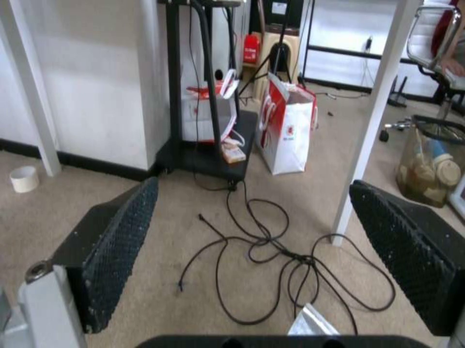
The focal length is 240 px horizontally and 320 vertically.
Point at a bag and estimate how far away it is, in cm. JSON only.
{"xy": [288, 110], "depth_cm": 109.5}
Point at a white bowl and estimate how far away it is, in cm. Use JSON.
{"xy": [24, 178], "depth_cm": 95.6}
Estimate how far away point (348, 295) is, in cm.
72.9
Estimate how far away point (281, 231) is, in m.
0.936
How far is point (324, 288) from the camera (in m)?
0.742
